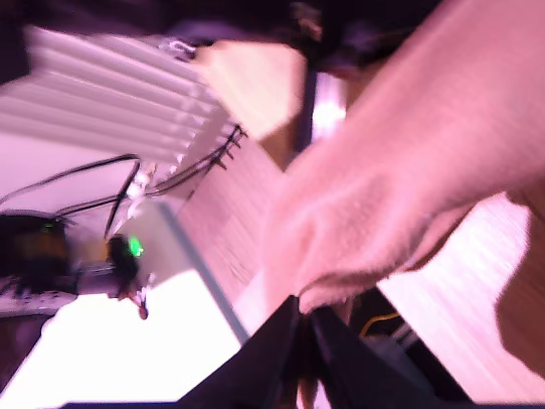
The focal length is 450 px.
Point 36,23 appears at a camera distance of 172 mm.
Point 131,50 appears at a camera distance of 1059 mm.
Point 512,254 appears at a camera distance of 289 mm.
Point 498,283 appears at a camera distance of 293 mm.
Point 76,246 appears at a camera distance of 478 mm.
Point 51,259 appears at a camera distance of 435 mm.
